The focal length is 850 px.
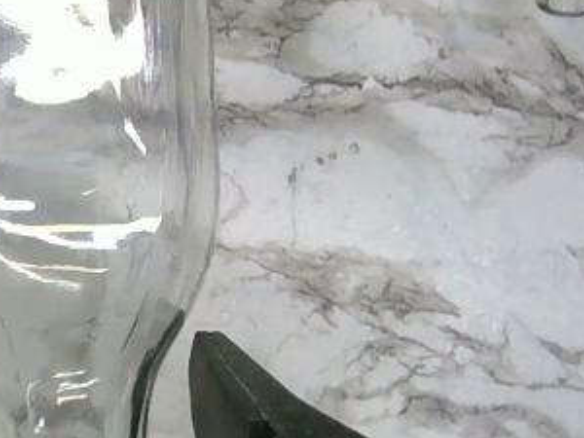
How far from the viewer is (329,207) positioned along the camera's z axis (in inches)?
18.46

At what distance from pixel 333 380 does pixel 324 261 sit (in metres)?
0.062

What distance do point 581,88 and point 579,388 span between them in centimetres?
15.6

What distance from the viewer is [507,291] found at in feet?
1.537

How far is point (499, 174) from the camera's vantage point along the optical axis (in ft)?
1.574

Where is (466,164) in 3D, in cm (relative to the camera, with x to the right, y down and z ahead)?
(8.7, -2.8, 47.9)

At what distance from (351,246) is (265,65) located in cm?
11.0

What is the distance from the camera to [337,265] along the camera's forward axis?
463mm

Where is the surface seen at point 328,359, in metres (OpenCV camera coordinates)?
(0.017, 0.073, 0.454)

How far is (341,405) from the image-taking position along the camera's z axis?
0.451 metres

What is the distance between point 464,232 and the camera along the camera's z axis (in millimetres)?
472

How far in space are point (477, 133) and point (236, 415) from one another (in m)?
0.397

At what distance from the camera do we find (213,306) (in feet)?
1.487

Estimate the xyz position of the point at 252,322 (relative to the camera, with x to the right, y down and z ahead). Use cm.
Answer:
(-2.2, 5.5, 45.4)

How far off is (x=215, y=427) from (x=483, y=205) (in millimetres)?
374

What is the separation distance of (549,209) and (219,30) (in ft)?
0.650

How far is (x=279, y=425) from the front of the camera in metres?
0.100

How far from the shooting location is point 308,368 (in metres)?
0.452
